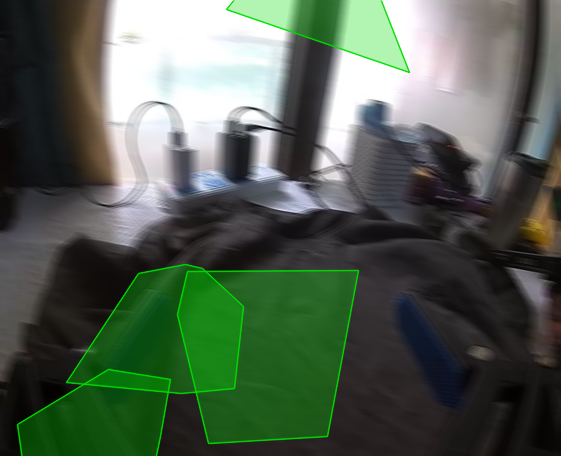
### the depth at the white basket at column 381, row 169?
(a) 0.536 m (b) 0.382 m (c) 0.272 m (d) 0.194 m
b

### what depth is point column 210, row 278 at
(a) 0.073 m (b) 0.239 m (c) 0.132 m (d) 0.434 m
b

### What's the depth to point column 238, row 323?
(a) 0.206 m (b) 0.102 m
a

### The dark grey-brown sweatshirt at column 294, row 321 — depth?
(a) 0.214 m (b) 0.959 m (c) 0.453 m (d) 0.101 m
a

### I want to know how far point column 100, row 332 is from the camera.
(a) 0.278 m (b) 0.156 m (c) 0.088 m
b

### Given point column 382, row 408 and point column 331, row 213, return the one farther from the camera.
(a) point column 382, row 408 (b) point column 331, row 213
b

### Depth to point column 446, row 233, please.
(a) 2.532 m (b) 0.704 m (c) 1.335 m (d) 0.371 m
d

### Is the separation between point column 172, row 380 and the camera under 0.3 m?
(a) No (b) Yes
b

